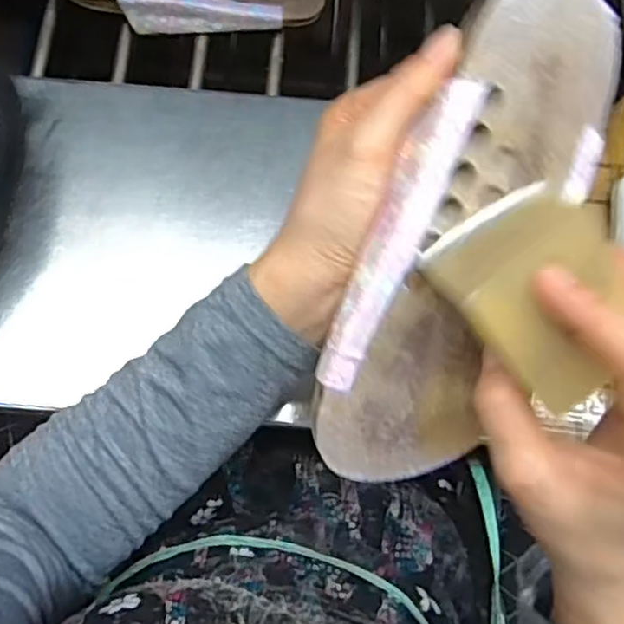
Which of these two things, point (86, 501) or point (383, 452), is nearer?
point (383, 452)

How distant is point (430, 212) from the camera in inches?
10.03

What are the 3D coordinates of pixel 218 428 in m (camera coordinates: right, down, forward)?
(-0.044, 0.053, 0.310)

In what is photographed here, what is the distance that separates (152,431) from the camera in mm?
302

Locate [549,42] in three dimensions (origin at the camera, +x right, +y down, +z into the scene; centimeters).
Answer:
(9.0, -10.4, 24.8)

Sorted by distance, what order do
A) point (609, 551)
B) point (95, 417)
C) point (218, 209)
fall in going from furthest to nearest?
point (218, 209) → point (95, 417) → point (609, 551)

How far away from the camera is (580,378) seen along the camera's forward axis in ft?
0.756

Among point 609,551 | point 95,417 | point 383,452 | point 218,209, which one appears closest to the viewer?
point 609,551

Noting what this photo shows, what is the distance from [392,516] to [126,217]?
277mm

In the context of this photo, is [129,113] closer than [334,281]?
No

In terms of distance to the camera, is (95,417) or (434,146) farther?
(95,417)

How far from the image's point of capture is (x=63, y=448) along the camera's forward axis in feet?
1.024

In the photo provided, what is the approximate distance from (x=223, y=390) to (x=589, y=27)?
21.2cm

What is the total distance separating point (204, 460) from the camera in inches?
12.65

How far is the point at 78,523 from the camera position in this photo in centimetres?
31.6

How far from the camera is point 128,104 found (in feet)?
1.522

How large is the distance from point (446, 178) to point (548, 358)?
7.6 centimetres

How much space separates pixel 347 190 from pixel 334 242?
2.2cm

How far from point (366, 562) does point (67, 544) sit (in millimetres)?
187

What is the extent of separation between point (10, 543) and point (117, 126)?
11.47 inches

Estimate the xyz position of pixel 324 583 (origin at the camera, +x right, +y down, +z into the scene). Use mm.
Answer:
(6, 150, 385)

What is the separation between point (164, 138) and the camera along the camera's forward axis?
18.03 inches

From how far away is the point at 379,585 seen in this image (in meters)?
0.410
